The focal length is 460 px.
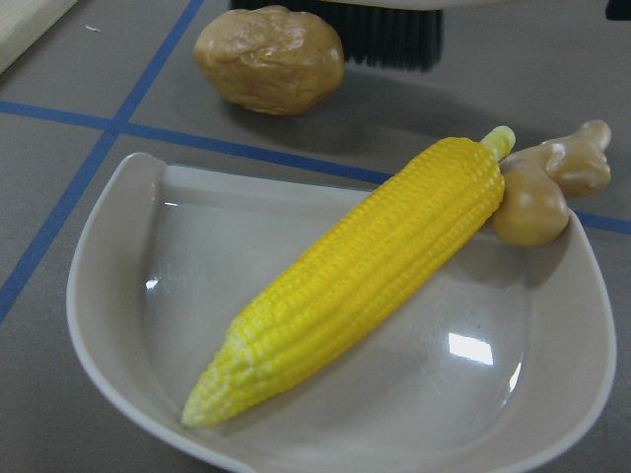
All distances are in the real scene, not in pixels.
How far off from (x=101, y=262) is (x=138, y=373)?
0.054 meters

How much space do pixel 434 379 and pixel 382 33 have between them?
0.202m

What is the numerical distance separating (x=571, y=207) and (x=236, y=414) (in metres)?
0.227

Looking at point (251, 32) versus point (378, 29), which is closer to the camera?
point (251, 32)

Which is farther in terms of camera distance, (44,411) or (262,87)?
(262,87)

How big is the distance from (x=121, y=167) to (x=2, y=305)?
0.091 metres

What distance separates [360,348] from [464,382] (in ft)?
0.164

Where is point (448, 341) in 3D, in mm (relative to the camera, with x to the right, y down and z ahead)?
(64, 50, 222)

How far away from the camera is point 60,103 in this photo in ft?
0.981

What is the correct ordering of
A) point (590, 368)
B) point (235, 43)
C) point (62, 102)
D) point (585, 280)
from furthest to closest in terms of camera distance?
point (62, 102), point (235, 43), point (585, 280), point (590, 368)

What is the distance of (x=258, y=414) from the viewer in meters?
0.199

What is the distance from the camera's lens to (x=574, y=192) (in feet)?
0.832

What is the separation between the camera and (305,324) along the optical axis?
0.586ft

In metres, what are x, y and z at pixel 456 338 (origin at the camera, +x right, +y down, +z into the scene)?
(0.069, 0.048, 0.224)

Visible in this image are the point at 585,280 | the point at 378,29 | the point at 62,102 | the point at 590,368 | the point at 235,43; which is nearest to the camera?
the point at 590,368

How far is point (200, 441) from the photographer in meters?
0.189

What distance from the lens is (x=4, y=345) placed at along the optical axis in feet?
0.685

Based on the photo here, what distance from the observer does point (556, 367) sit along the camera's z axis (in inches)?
8.01

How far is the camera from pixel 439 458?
19.2 cm

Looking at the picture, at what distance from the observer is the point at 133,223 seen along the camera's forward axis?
242 mm

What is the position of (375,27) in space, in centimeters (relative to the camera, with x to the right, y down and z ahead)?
(3.6, -12.8, 27.7)

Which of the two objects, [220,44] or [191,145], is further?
[191,145]

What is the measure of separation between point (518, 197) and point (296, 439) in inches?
6.07
